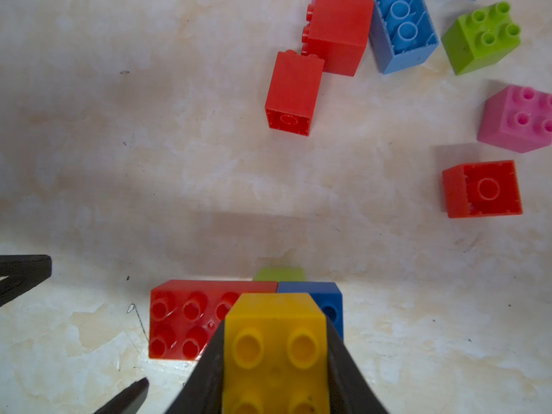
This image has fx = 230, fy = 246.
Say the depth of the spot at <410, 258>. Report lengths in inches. 6.6 inches
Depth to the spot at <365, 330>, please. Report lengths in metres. 0.166 metres
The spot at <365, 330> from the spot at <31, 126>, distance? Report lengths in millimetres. 311 millimetres
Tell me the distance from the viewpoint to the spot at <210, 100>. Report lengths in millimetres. 186 millimetres
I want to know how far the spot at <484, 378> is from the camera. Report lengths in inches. 6.2 inches
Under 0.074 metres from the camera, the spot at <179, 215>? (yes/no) No
